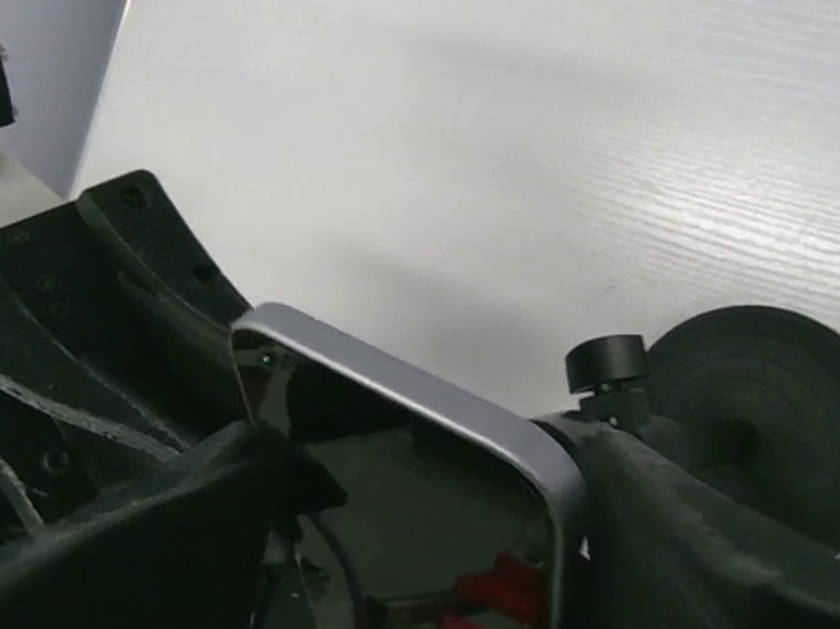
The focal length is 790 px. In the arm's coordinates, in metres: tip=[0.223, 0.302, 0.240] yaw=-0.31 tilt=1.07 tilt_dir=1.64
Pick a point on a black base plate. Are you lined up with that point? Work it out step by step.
Black base plate: pixel (773, 392)
Spot straight below the gripper: (731, 422)
Gap right in the image ≈ 0.018 m
Gap up in the image ≈ 0.013 m
Image right, in the arm's axes = (cos(yaw), sin(yaw)) = (cos(-0.31), sin(-0.31)) = (0.952, -0.305)
Image up, in the arm's axes = (-sin(yaw), cos(yaw)) = (0.305, 0.952)
Move = gap right · image right + gap up · image up = 0.018 · (0.952, -0.305) + 0.013 · (0.305, 0.952) = (0.021, 0.007) m
New position = tip + move = (0.223, 0.302) + (0.021, 0.007) = (0.244, 0.309) m
Length of the move = √(0.021² + 0.007²) = 0.022 m
Lined up (within 0.02 m)? 0.022 ≥ 0.02, so no
